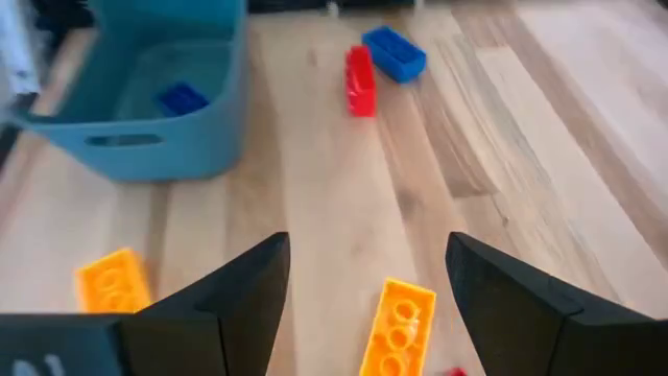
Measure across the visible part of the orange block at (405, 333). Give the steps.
Physical size ≈ 3.3 cm
Endpoints: (372, 325), (428, 339)
Size in the image = √((428 - 372)² + (339 - 325)²) = 58 px
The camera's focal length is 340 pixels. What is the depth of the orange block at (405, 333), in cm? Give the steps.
Distance = focal length × physical size / size in the image = 340 × 3.3 / 58 = 19.3 cm
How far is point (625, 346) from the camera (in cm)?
4.7
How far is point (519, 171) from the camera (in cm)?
28.2
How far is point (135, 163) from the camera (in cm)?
24.4
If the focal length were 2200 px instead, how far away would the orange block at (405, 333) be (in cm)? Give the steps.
Distance = focal length × physical size / size in the image = 2200 × 3.3 / 58 = 125.2 cm
